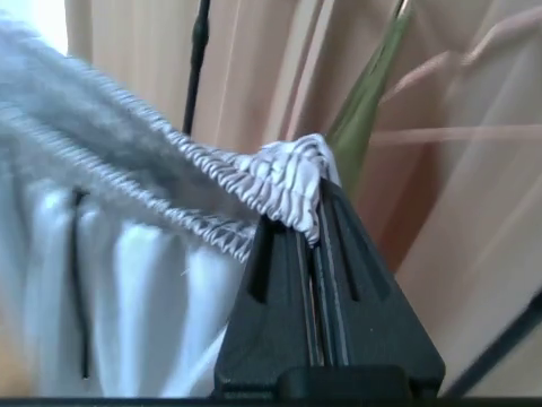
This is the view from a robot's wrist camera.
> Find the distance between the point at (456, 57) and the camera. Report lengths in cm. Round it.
57 cm.
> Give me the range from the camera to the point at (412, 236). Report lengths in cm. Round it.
73 cm.
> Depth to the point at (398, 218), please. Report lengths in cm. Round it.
74 cm.
